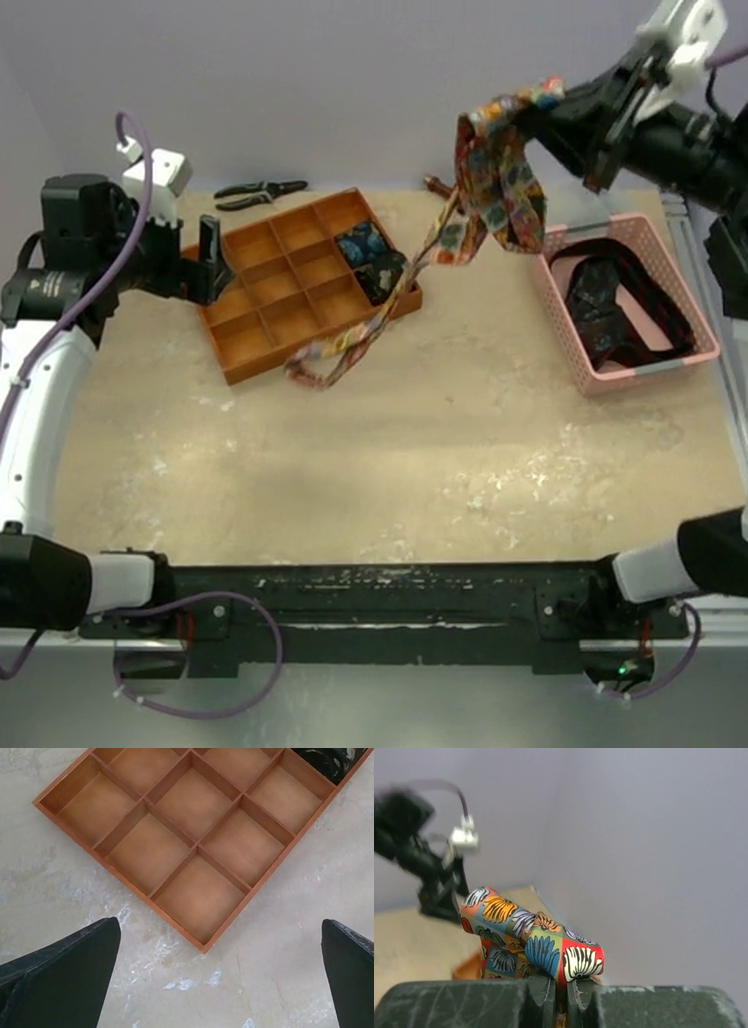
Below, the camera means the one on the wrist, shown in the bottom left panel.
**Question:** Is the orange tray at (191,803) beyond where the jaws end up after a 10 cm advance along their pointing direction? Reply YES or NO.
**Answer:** YES.

